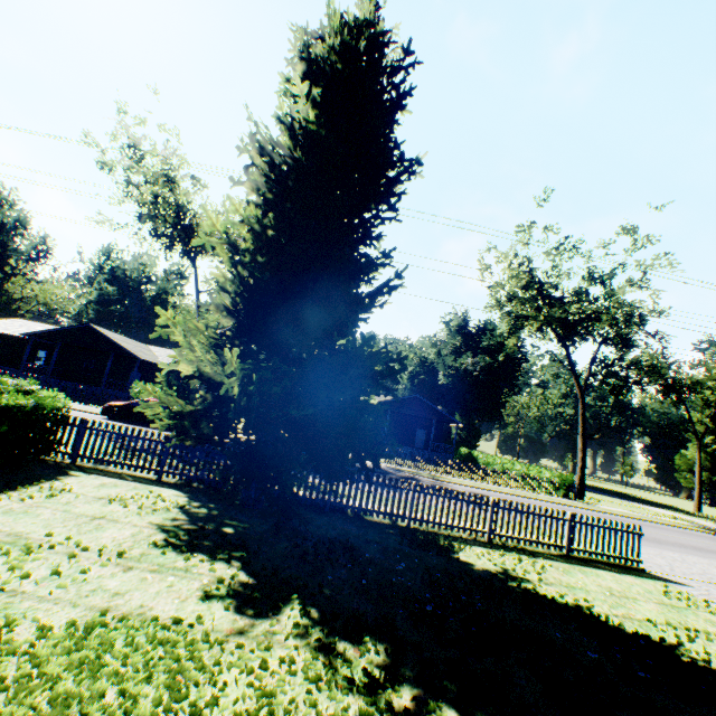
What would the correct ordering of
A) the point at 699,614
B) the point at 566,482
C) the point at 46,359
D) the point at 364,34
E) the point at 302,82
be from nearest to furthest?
the point at 699,614, the point at 302,82, the point at 364,34, the point at 566,482, the point at 46,359

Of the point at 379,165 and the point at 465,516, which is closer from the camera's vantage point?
the point at 379,165

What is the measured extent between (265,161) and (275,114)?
117 cm

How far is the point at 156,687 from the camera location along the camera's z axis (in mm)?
3377

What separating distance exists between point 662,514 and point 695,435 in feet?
70.3

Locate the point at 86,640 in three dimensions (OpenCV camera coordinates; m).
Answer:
(-2.80, 2.92, 3.70)

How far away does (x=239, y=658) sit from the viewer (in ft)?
12.9

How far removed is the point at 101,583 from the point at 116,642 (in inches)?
52.8

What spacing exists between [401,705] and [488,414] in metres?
52.8

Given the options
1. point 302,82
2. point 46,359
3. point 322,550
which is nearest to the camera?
point 322,550

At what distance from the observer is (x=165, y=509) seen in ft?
26.7

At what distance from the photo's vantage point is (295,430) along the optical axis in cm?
1027

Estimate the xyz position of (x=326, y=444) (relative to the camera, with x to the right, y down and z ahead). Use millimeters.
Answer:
(-827, 2250, 9289)

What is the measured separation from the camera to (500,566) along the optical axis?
8727mm

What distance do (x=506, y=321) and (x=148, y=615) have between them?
35722 mm

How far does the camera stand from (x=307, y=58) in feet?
34.4

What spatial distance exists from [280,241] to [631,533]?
13.7 meters

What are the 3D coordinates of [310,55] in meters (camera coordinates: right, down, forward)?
(-1.37, -8.70, 10.29)

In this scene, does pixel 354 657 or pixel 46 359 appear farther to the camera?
pixel 46 359

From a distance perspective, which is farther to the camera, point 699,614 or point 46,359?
point 46,359

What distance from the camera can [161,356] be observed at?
133 feet

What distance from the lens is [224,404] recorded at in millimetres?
8188

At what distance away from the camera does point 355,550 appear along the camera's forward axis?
26.0 ft
